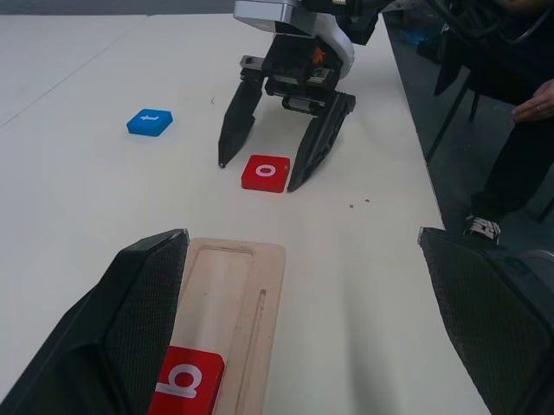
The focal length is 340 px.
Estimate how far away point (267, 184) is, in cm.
23.6
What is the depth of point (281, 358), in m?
0.155
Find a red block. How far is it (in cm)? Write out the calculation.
Position in the image: (266, 172)
Opposite edges: (244, 170), (287, 176)
Apparent span = sqrt((287 - 244)^2 + (176 - 170)^2) = 43 px
True span: about 3.2 cm
Distance = focal length * true span / apparent span = 340 * 3.2 / 43 = 25.3 cm
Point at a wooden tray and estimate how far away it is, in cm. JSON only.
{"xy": [229, 294], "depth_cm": 17.7}
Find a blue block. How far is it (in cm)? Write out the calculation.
Position in the image: (151, 123)
Opposite edges: (130, 120), (168, 124)
Apparent span = sqrt((168 - 130)^2 + (124 - 120)^2) = 38 px
True span: about 3.4 cm
Distance = focal length * true span / apparent span = 340 * 3.4 / 38 = 30.4 cm
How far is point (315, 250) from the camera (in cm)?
20.0
